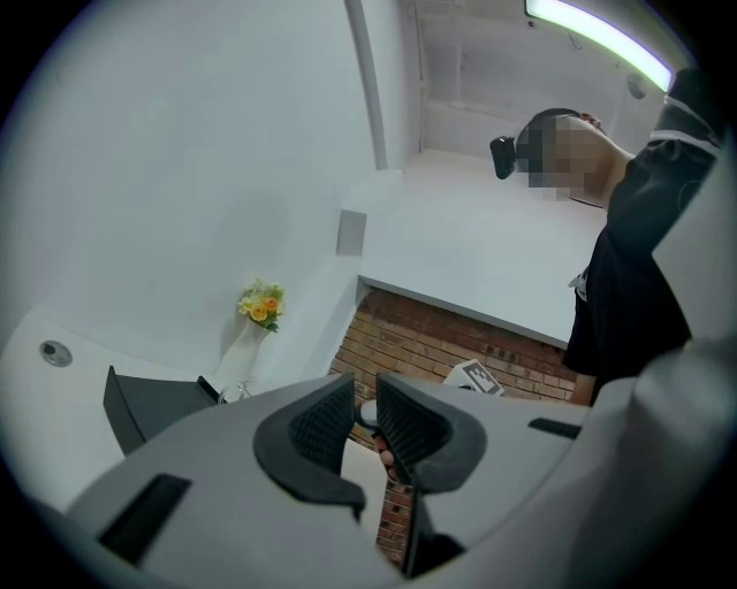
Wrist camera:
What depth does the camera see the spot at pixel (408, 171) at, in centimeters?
128cm
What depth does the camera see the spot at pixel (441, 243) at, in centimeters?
89cm
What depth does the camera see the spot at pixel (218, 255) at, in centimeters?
37cm
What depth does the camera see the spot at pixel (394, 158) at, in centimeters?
102cm
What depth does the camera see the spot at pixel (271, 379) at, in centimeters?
64cm
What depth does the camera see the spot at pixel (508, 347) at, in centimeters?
72cm
